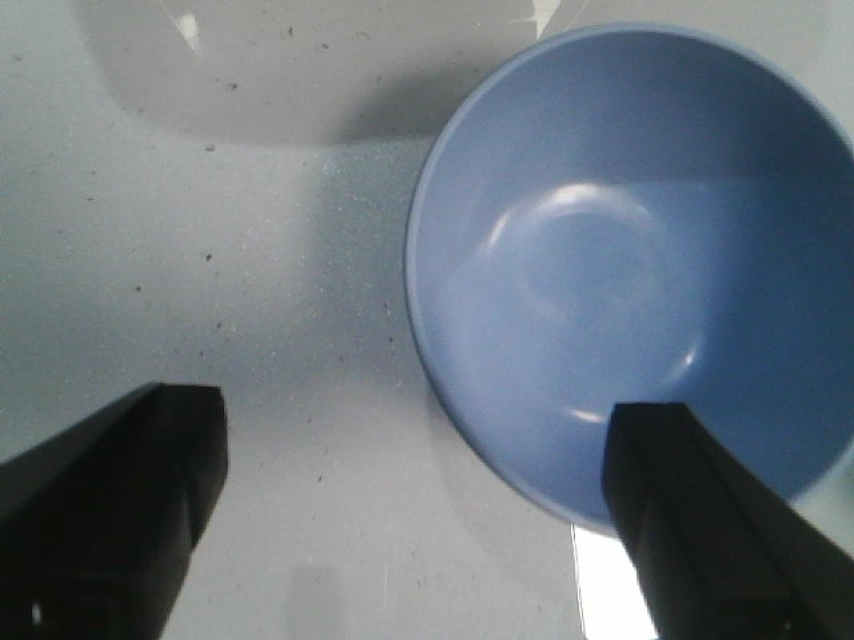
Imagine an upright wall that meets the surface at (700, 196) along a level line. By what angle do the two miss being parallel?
41°
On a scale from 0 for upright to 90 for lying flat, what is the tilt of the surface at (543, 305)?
88°
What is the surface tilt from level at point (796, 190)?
68°
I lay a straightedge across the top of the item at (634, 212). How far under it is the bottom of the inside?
5.5 cm
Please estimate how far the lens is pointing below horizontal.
82°
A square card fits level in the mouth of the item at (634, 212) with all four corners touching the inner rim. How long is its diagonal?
12.6 cm
